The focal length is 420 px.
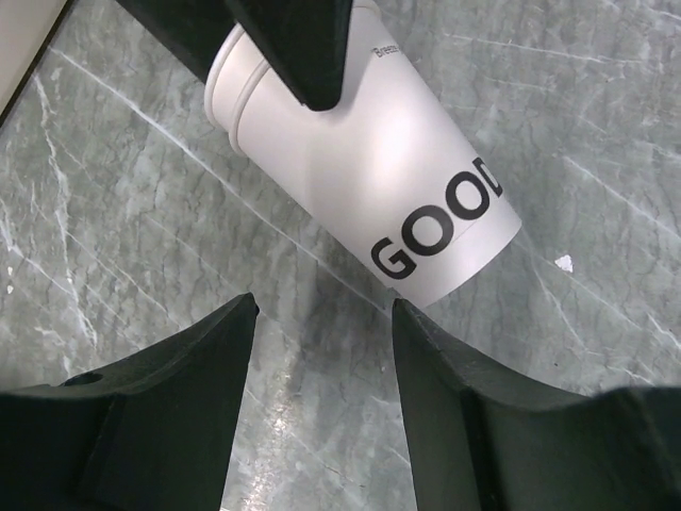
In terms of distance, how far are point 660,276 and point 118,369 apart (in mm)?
245

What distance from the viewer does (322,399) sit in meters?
0.214

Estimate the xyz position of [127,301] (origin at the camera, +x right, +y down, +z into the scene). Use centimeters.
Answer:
(-11.7, 2.4, 22.8)

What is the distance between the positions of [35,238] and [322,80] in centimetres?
20.8

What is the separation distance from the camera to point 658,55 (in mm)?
227

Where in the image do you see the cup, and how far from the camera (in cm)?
[372,181], 15.4 cm

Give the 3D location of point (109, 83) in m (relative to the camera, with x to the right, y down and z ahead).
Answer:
(-0.138, -0.105, 0.248)

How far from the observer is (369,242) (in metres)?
0.165

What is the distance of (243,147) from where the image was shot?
0.570ft

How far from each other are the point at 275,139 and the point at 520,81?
0.154 meters

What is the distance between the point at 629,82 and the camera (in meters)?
0.226

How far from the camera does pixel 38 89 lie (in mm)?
250

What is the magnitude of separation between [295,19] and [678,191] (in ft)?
0.717

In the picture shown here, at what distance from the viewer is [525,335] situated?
0.693ft

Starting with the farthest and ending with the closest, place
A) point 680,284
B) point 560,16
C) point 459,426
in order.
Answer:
point 560,16 > point 680,284 > point 459,426

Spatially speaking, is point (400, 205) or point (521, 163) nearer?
point (400, 205)

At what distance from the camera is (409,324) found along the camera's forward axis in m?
0.121

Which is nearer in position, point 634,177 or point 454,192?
point 454,192
